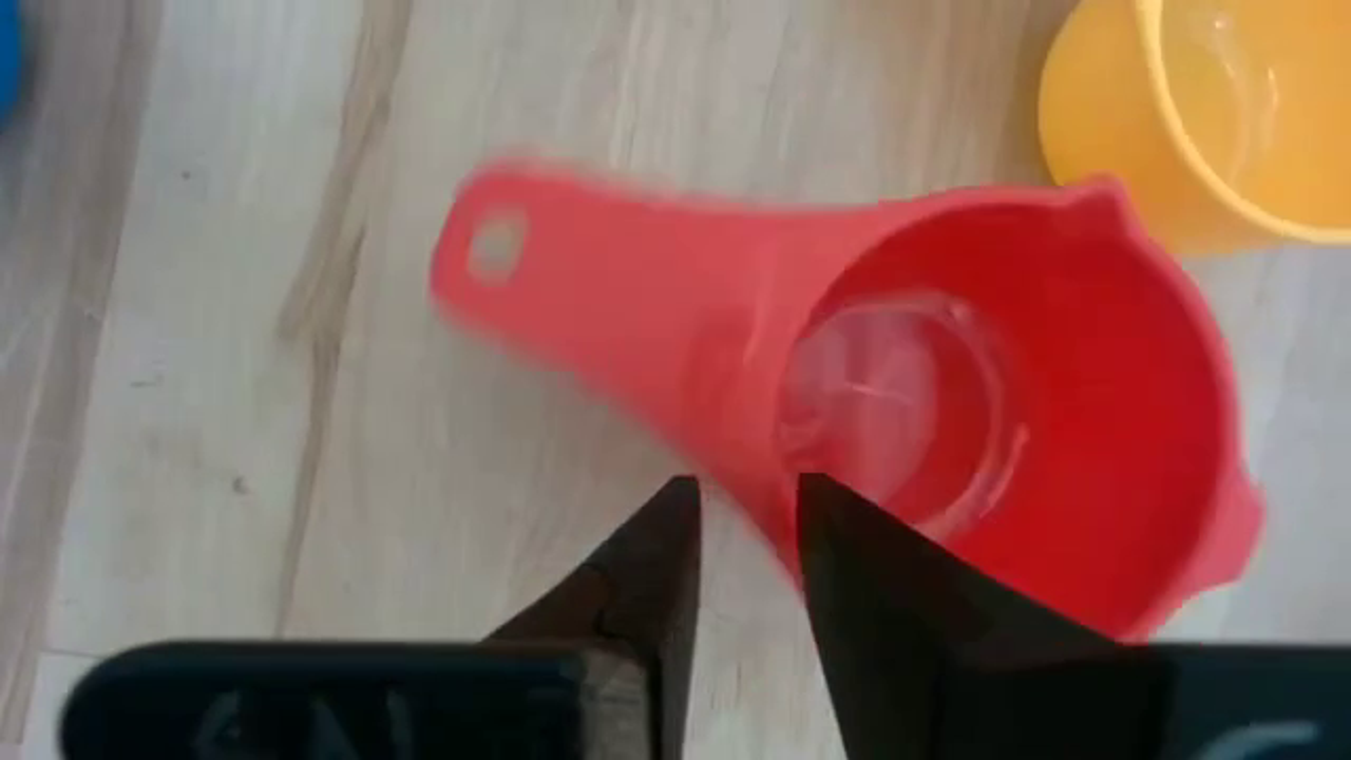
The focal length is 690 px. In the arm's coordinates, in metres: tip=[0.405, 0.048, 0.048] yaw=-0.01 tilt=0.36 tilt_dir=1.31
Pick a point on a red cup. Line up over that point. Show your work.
Red cup: pixel (993, 402)
Where the gripper would land: (705, 463)
Error right in the picture: about 0.057 m
Error up in the picture: about 0.015 m
Picture right, in the arm's axes = (cos(yaw), sin(yaw)) = (cos(-0.01), sin(-0.01)) = (1.000, -0.010)
Picture up, in the arm's axes = (-sin(yaw), cos(yaw)) = (0.010, 1.000)
Move = error right * picture right + error up * picture up = 0.057 * (1.000, -0.010) + 0.015 * (0.010, 1.000) = (0.057, 0.014) m
New position = tip + move = (0.405, 0.048) + (0.057, 0.014) = (0.462, 0.062) m
Length of the move = sqrt(0.057^2 + 0.014^2) = 0.059 m
Lined up before moving (within 0.02 m)? 0.059 >= 0.02, so no
